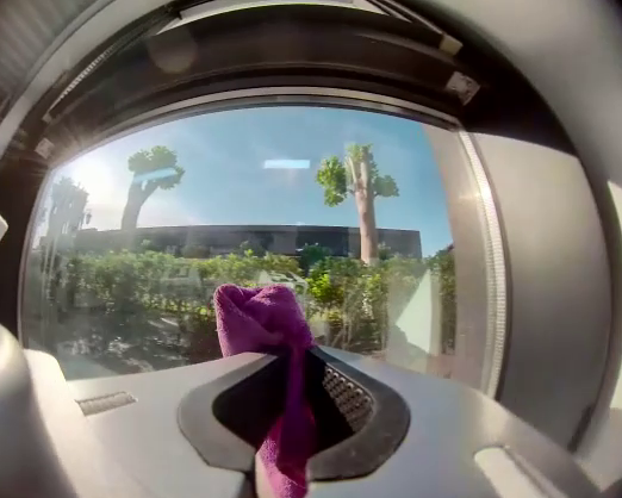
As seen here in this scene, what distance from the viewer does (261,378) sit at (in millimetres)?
71

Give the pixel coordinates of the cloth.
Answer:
[266, 318]

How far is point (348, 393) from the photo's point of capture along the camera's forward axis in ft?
0.216

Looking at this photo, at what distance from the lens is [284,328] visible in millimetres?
102

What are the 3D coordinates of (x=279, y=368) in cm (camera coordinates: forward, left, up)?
(8.5, 1.7, -6.5)

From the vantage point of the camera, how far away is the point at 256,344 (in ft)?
0.312

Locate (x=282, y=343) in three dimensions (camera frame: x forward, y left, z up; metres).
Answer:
(0.098, 0.016, -0.056)

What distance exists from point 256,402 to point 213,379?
24 mm

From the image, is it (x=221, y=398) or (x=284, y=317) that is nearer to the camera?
(x=221, y=398)

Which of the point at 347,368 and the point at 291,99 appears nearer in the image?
the point at 347,368

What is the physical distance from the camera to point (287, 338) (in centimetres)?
9.9

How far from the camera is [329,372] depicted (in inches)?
3.09

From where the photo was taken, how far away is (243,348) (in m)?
0.094

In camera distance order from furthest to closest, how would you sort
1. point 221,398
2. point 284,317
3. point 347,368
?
point 284,317, point 347,368, point 221,398

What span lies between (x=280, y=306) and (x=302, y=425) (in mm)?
80

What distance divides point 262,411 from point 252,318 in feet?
0.170

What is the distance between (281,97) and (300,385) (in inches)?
12.11

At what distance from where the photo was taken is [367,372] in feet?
0.234
